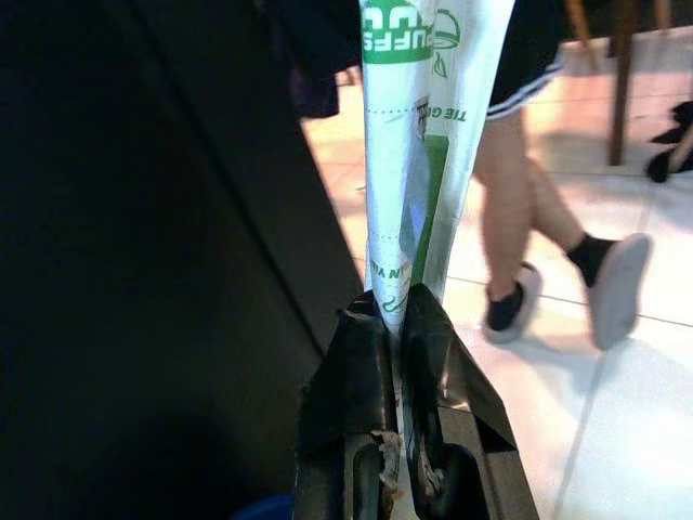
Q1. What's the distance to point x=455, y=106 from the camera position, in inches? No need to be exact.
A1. 3 in

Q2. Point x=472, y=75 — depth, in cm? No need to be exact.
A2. 9 cm

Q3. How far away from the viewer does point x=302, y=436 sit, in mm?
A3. 66 mm

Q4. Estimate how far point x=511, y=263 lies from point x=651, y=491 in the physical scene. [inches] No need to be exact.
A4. 17 in

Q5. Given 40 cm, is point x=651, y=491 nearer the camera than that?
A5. no

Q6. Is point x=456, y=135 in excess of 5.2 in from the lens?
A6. no

